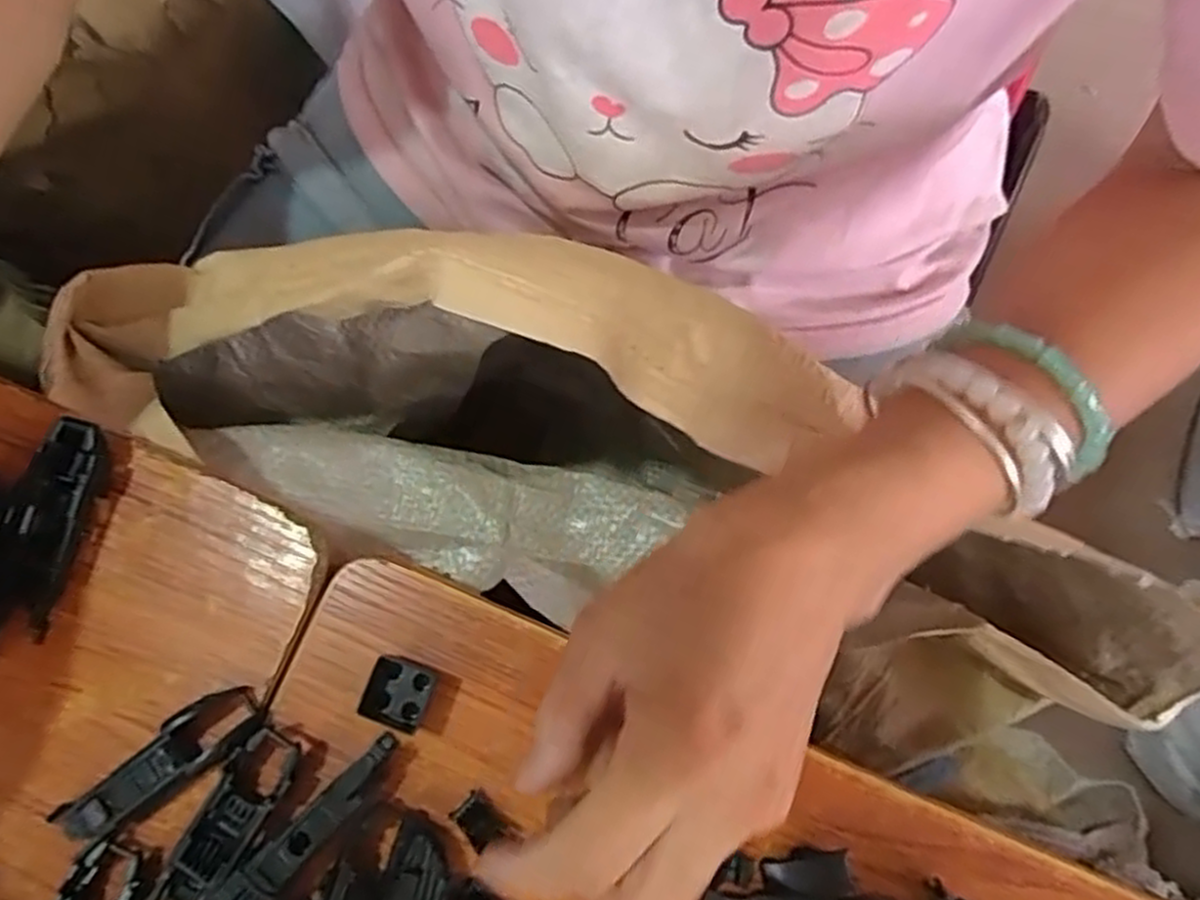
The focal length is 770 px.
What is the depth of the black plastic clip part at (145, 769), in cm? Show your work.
Endpoints: (65, 835), (254, 696)
Real span ≈ 7.4 cm
Span in pixels = √((254 - 65)² + (835 - 696)²) = 235 px
Distance from the camera = focal length × real span / span in pixels = 770 × 7.4 / 235 = 24.2 cm
